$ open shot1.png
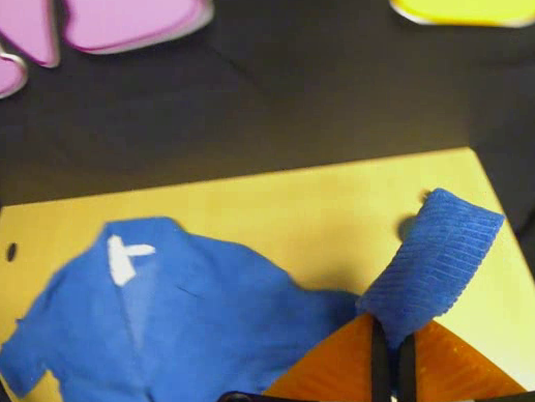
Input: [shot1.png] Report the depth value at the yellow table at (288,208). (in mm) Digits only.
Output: 484
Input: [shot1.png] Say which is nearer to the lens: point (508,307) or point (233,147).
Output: point (508,307)
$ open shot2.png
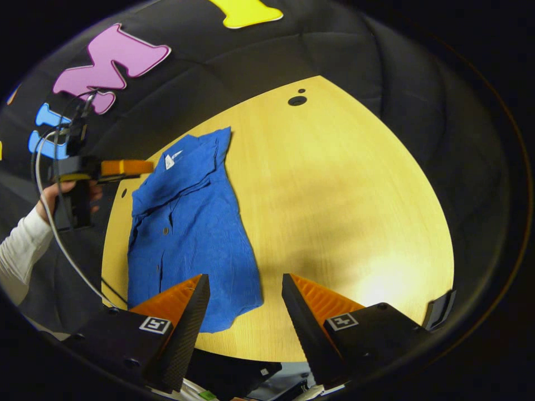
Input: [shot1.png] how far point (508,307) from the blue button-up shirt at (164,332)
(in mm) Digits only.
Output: 443
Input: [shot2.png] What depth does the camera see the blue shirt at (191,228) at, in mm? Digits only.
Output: 360
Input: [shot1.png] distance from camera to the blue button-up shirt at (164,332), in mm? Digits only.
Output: 407
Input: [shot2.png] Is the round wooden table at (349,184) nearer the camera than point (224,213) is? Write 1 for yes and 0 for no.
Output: 1
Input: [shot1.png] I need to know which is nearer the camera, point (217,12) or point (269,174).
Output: point (217,12)
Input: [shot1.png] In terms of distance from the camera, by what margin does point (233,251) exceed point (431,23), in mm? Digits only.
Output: 207
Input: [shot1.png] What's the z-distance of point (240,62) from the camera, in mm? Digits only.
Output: 305
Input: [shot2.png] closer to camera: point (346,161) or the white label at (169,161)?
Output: point (346,161)
